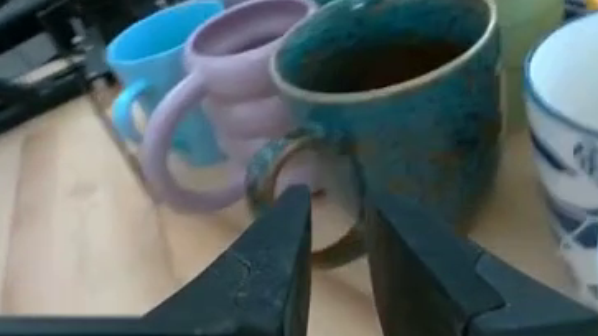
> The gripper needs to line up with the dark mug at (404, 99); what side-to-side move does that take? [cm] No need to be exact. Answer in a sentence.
Centering the tool tip on the dark mug at (404, 99) calls for a sideways translation of 3 centimeters right.
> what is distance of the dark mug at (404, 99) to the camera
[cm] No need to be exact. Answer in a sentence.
Looking through the camera, the dark mug at (404, 99) is about 20 centimeters away.
